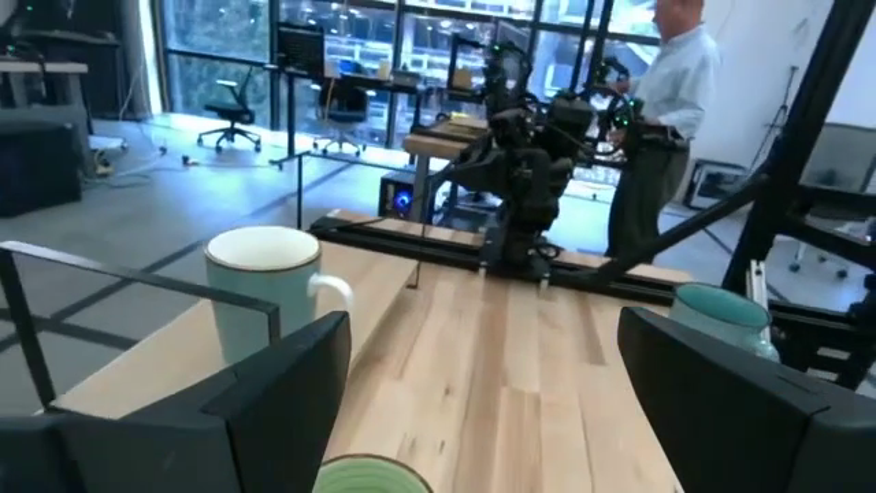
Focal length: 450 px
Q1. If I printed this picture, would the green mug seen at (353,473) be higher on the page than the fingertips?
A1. Nope.

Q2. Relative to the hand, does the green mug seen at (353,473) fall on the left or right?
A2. left

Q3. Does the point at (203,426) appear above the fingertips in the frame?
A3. Nope.

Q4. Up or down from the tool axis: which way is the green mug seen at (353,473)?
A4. down

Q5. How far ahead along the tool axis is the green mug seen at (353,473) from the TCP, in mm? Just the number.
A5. 101

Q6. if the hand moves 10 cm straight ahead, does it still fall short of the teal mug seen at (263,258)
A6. Yep.

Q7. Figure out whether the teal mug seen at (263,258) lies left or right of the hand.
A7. left

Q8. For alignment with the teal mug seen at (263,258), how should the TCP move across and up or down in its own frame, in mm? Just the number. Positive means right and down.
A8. [-156, 72]

